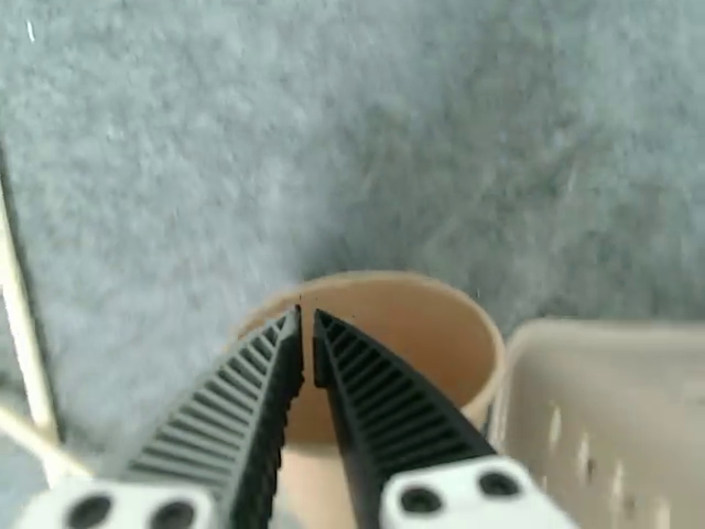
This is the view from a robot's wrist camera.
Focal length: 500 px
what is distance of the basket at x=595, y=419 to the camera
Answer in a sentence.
The basket at x=595, y=419 sits 0.136 m from the camera.
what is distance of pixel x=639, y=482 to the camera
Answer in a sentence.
Pixel x=639, y=482 sits 0.114 m from the camera.
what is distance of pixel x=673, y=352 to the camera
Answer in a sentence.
Pixel x=673, y=352 sits 0.179 m from the camera.
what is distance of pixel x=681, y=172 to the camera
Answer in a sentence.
Pixel x=681, y=172 sits 0.175 m from the camera.
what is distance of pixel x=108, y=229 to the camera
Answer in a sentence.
Pixel x=108, y=229 sits 0.167 m from the camera.
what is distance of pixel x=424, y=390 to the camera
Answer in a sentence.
Pixel x=424, y=390 sits 0.101 m from the camera.
